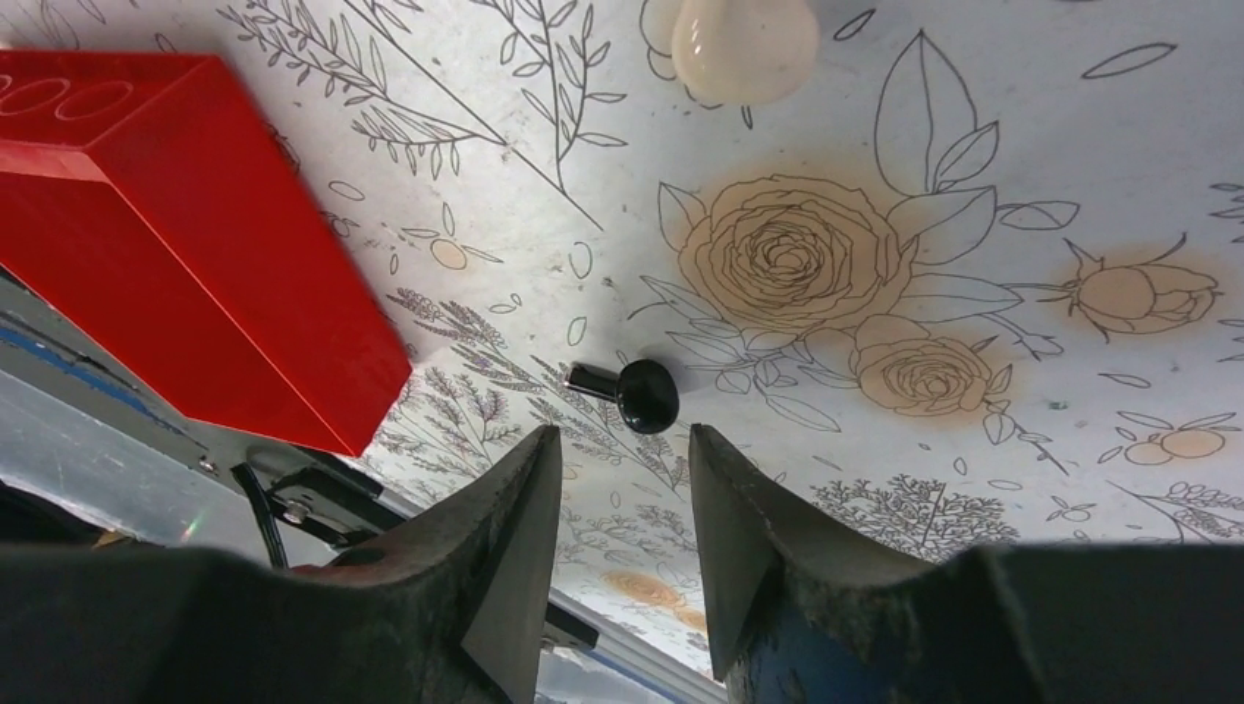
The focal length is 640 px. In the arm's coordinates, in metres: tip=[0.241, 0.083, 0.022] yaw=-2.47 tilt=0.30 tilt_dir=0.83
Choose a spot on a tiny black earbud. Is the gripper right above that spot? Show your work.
Tiny black earbud: pixel (641, 389)
Where the gripper would land: (634, 409)
Offset right in the image ≈ 0.001 m
Offset up in the image ≈ 0.004 m
Image right, in the arm's axes = (cos(yaw), sin(yaw)) = (cos(-2.47), sin(-2.47)) = (-0.783, -0.622)
Image up, in the arm's axes = (-sin(yaw), cos(yaw)) = (0.622, -0.783)
Move = offset right * image right + offset up * image up = 0.001 * (-0.783, -0.622) + 0.004 * (0.622, -0.783) = (0.002, -0.004) m
Goal = tip + move = (0.241, 0.083) + (0.002, -0.004) = (0.243, 0.079) m
Length of the move = sqrt(0.002^2 + (-0.004)^2) = 0.004 m
Lined up (within 0.02 m)? 0.004 < 0.02, so yes
